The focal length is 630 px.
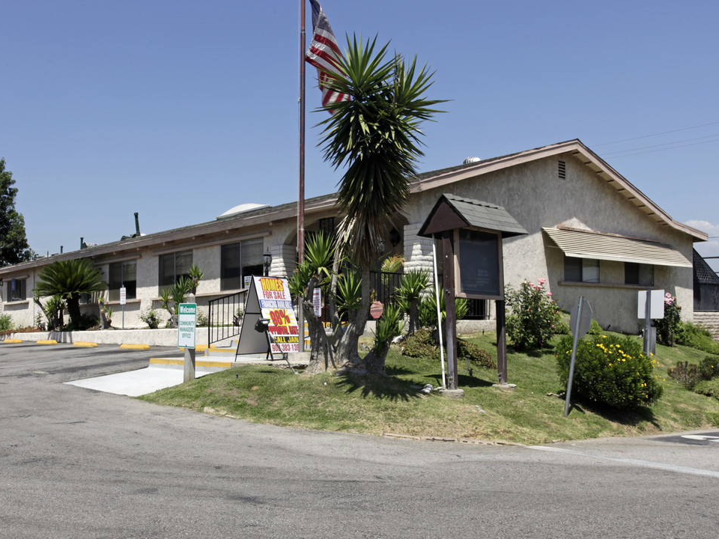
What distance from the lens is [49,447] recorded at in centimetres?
760

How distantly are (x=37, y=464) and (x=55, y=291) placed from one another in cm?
2047

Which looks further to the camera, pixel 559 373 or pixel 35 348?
pixel 35 348

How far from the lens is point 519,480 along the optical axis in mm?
6775

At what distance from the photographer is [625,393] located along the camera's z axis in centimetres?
1164

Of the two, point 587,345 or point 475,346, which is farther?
point 475,346

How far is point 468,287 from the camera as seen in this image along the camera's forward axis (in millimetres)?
11373

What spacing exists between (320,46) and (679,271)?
18.4 meters

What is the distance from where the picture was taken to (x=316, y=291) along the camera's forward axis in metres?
11.1

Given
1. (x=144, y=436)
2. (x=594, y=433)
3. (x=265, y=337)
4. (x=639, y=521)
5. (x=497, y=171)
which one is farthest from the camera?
(x=497, y=171)

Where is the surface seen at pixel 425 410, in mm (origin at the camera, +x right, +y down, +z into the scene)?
(1030, 2228, 10018)

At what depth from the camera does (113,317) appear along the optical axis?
2779cm

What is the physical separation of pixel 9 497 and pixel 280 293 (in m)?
8.81

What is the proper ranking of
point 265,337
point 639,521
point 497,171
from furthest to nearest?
point 497,171, point 265,337, point 639,521

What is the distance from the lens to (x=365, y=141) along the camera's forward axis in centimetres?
1019

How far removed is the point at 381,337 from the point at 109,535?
6.95 metres

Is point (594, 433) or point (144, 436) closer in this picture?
point (144, 436)

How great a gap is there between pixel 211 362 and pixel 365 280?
16.5ft

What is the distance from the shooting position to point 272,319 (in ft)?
44.0

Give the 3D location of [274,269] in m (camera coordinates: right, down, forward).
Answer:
(-2.76, -0.01, 20.36)

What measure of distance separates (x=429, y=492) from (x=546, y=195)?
55.3ft

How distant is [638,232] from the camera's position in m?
24.9

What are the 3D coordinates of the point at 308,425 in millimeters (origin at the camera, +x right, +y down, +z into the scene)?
(-778, 2395, 9654)
